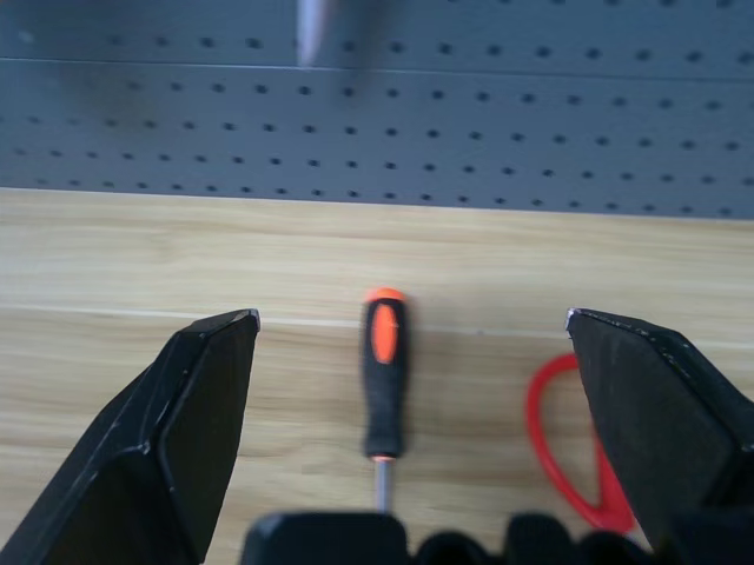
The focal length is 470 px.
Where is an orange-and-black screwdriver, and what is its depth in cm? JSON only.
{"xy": [385, 317], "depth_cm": 23.0}
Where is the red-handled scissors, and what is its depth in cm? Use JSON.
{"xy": [610, 514], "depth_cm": 19.4}
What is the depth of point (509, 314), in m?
0.258
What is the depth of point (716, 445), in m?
0.062
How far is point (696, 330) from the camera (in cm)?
25.0
